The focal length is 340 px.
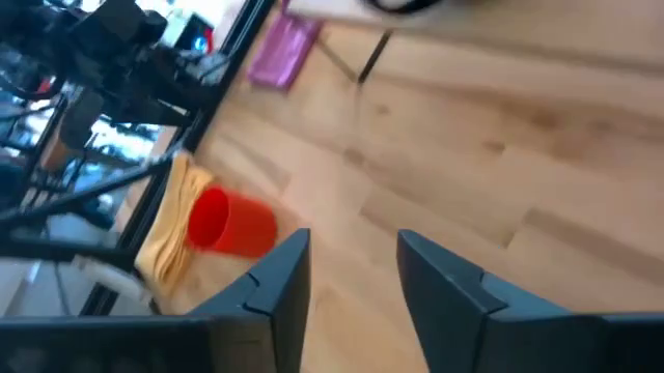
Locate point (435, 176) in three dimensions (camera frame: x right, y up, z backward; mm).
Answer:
(110, 9, -356)

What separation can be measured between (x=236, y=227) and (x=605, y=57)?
0.36m

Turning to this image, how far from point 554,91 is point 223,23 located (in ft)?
2.17

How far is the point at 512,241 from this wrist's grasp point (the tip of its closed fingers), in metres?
0.24

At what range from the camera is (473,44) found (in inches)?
8.60

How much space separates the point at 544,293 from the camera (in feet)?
0.89

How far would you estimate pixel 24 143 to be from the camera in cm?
147.0

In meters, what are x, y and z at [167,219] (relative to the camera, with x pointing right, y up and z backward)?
(-0.296, -0.062, -0.609)

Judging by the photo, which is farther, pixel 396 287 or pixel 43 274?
pixel 43 274

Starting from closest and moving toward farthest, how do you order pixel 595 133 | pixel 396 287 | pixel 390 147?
1. pixel 595 133
2. pixel 396 287
3. pixel 390 147

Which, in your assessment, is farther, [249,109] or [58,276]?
[58,276]

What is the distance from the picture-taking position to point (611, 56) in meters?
0.17

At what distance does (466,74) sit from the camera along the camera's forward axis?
1.215 feet

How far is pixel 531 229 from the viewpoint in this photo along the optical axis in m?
0.29

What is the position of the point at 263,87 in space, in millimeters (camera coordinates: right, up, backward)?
(-119, 172, -594)

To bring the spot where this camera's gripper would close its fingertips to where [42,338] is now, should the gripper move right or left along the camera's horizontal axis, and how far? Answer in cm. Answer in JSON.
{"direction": "left", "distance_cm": 3.9}

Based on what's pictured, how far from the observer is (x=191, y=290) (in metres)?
0.54

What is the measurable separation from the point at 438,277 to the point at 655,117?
30.6cm

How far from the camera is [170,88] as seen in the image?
59.6 cm

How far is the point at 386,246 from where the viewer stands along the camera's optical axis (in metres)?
0.36

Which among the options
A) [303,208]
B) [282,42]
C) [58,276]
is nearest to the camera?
[303,208]

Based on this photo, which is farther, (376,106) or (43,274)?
(43,274)

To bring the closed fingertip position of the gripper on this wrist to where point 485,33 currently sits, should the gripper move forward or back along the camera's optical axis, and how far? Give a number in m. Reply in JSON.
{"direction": "forward", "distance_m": 0.099}

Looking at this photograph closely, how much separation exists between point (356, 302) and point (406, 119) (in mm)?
216

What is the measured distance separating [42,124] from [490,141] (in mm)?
1889

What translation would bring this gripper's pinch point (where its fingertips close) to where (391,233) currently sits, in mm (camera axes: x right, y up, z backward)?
(56, -34, -257)

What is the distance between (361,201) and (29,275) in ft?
15.75
